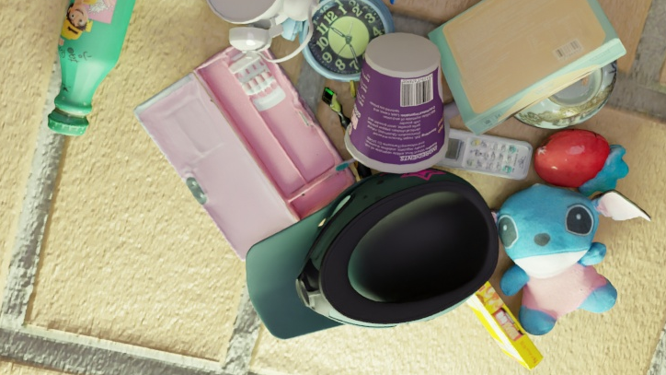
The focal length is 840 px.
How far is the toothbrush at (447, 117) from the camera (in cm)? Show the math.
Opposite edges: (337, 166), (448, 149)
Actual span across the line of sight ~ 13.8 cm
Apparent span = sqrt((448 - 337)**2 + (166 - 149)**2) = 112 px
Distance from the camera = focal length * actual span / apparent span = 840 * 13.8 / 112 = 103.5 cm
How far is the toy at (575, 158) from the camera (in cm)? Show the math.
Opposite edges: (538, 147), (626, 175)
Actual span across the line of sight ~ 11.7 cm
Apparent span = sqrt((626 - 538)**2 + (175 - 147)**2) = 92 px
Distance from the camera = focal length * actual span / apparent span = 840 * 11.7 / 92 = 106.8 cm
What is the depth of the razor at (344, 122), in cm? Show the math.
Opposite edges: (325, 87), (366, 177)
Actual span across the line of sight ~ 12.3 cm
Apparent span = sqrt((366 - 325)**2 + (177 - 87)**2) = 99 px
Distance from the camera = focal length * actual span / apparent span = 840 * 12.3 / 99 = 104.4 cm
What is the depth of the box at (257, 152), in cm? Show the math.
Opposite edges: (194, 69), (298, 221)
Actual span across the line of sight ~ 22.2 cm
Apparent span = sqrt((298 - 194)**2 + (221 - 69)**2) = 184 px
Distance from the camera = focal length * actual span / apparent span = 840 * 22.2 / 184 = 101.3 cm
